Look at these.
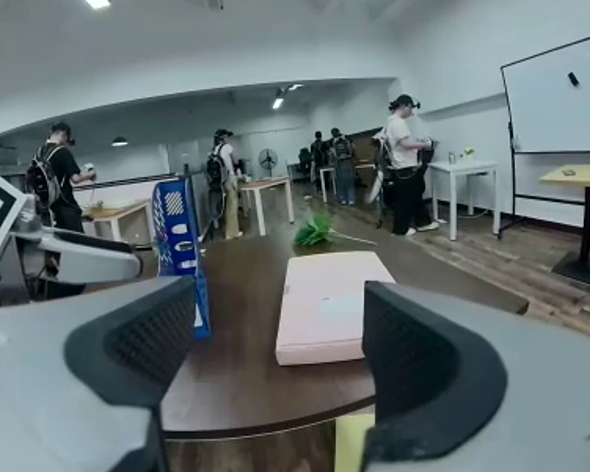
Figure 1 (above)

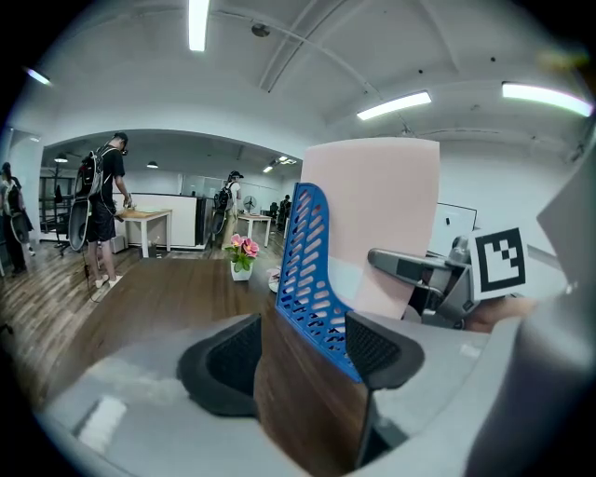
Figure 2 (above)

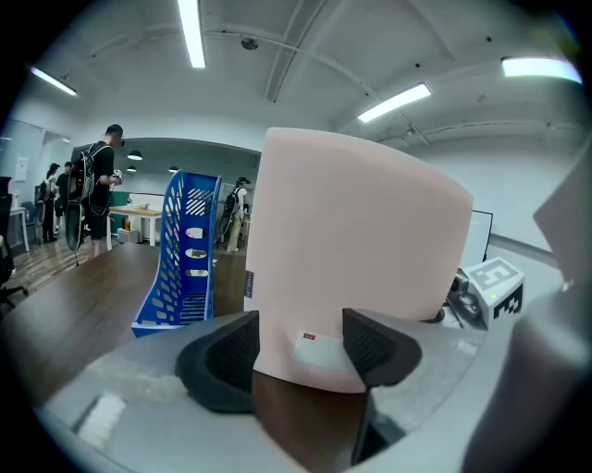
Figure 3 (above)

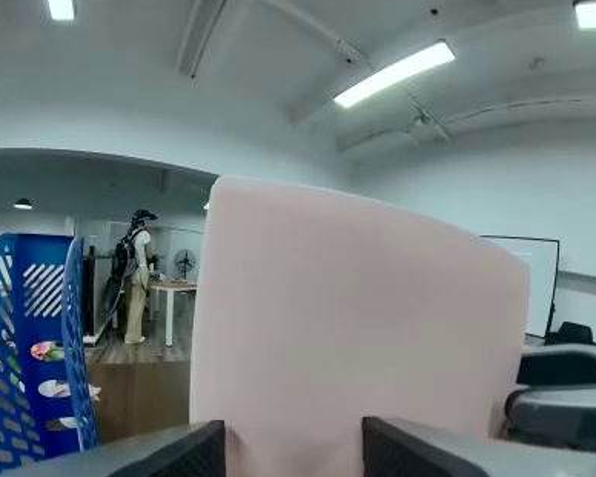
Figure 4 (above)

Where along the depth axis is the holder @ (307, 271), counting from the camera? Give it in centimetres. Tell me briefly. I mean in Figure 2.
Maybe 27 centimeters.
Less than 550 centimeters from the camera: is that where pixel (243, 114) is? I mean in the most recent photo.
yes
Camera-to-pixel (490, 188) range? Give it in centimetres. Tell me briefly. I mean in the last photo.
That's 218 centimeters.
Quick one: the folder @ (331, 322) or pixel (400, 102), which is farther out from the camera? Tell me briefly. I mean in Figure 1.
Pixel (400, 102) is further away.
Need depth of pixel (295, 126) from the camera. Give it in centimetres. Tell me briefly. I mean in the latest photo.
Roughly 343 centimeters.
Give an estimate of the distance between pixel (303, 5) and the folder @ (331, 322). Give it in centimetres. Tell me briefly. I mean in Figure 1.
I get 391 centimeters.
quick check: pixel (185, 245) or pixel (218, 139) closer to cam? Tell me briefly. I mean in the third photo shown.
That would be pixel (185, 245).
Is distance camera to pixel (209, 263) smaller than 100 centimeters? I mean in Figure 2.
yes
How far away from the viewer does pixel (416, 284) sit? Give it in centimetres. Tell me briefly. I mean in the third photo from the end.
Roughly 13 centimeters.
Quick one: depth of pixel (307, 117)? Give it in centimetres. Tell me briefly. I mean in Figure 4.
316 centimeters or so.
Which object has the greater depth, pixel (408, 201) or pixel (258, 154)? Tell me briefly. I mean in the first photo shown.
My answer is pixel (258, 154).
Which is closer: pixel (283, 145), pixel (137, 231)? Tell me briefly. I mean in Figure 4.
Pixel (137, 231) is nearer the lens.
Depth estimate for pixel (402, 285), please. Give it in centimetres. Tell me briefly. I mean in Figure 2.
Around 16 centimeters.
